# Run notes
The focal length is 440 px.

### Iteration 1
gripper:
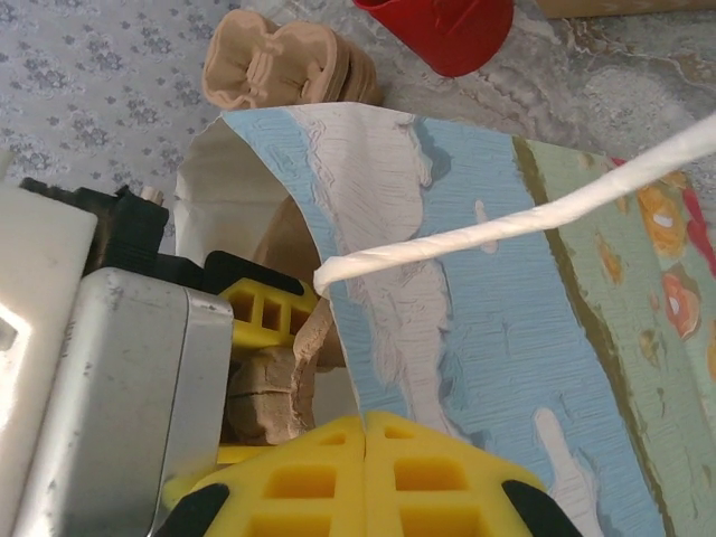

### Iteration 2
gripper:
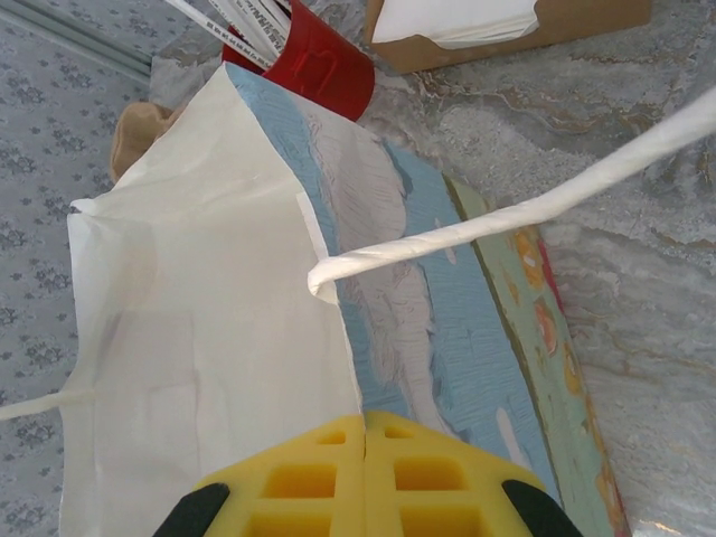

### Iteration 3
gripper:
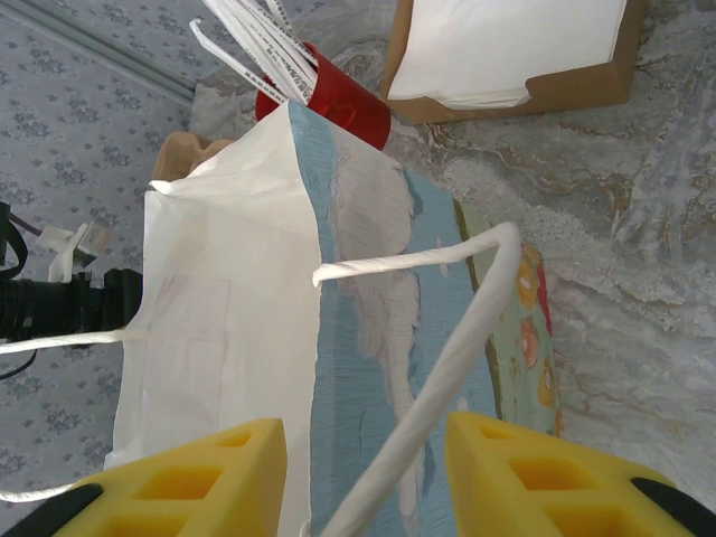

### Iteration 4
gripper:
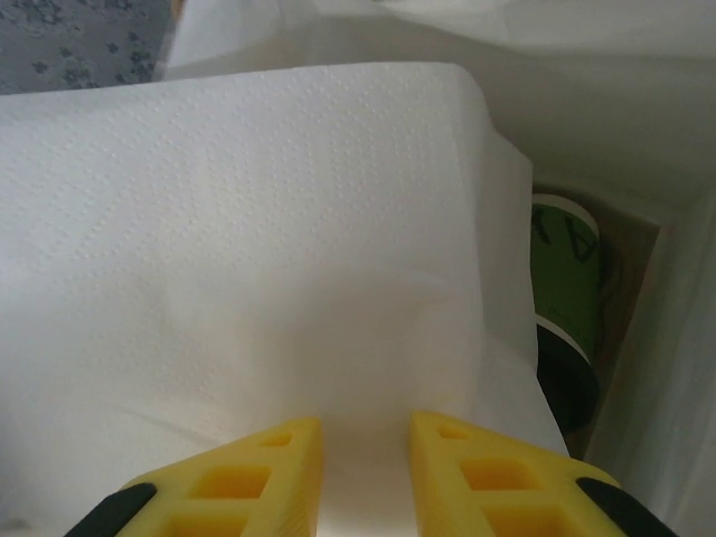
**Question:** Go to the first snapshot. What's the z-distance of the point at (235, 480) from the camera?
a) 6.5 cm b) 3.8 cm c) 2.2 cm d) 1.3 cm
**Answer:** a

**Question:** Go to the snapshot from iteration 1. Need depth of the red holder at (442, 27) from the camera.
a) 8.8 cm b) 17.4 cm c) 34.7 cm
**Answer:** c

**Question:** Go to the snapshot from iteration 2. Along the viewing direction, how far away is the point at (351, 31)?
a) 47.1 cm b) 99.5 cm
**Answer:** a

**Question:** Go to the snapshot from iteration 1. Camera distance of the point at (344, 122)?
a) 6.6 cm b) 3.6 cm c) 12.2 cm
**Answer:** c

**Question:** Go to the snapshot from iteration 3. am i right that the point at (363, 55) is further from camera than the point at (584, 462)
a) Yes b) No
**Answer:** a

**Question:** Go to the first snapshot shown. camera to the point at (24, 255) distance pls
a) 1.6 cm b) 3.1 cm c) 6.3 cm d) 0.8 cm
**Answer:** c

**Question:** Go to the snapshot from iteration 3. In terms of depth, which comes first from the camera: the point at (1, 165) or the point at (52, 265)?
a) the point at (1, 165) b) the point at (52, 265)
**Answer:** b

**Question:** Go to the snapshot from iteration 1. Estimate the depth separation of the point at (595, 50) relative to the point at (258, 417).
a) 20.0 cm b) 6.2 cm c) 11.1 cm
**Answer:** a

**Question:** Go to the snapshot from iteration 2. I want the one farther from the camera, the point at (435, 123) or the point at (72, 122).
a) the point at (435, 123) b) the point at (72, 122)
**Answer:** b

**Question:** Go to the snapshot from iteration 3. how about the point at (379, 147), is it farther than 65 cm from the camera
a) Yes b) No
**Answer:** b

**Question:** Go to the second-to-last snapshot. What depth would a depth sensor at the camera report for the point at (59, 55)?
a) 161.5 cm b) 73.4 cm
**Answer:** b

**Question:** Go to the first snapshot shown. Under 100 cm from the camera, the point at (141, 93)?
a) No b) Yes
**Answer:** b

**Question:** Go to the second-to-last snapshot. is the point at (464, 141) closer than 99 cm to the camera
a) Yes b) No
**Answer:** a

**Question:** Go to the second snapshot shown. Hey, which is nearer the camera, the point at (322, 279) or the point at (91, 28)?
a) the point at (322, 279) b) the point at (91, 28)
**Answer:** a

